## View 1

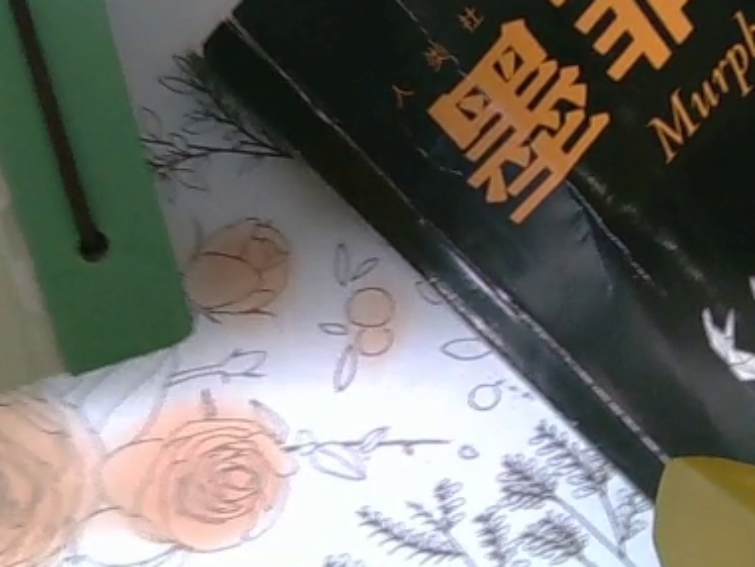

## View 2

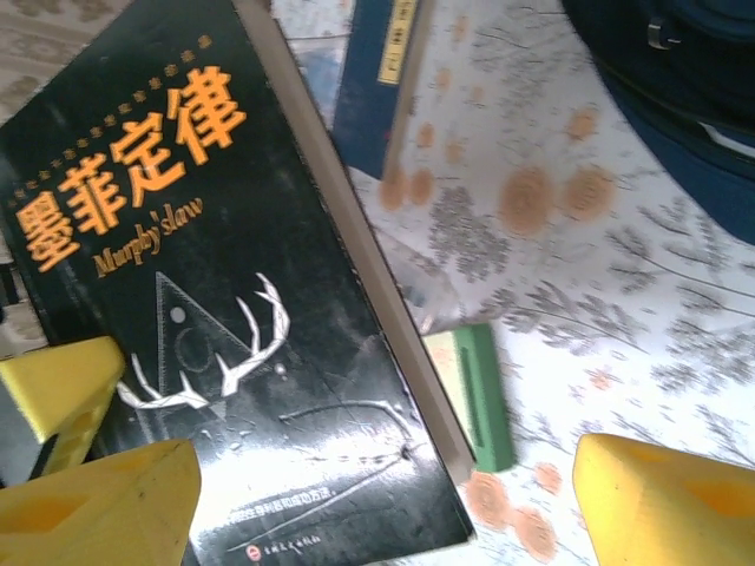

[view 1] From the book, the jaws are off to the left as seen in the photo.
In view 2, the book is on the left.
